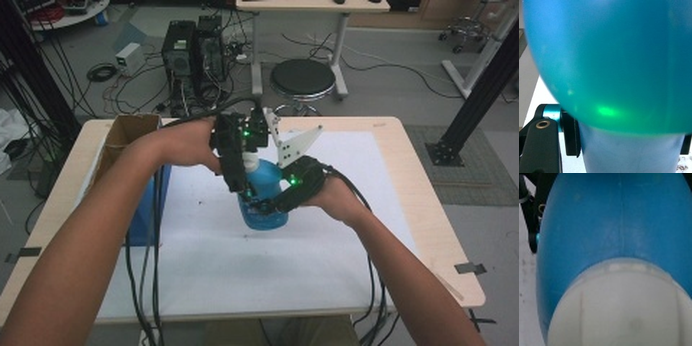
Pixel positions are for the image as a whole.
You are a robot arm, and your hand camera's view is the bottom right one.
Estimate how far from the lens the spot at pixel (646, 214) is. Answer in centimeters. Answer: Roughly 8.5 cm.
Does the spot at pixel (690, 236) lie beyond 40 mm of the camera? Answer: Yep.
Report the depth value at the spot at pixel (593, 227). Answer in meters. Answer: Roughly 0.084 m.
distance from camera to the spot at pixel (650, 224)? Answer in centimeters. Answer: Roughly 8.4 cm.
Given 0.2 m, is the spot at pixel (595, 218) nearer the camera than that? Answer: Yep.
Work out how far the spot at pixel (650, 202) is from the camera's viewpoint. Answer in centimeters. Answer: Roughly 8.7 cm.
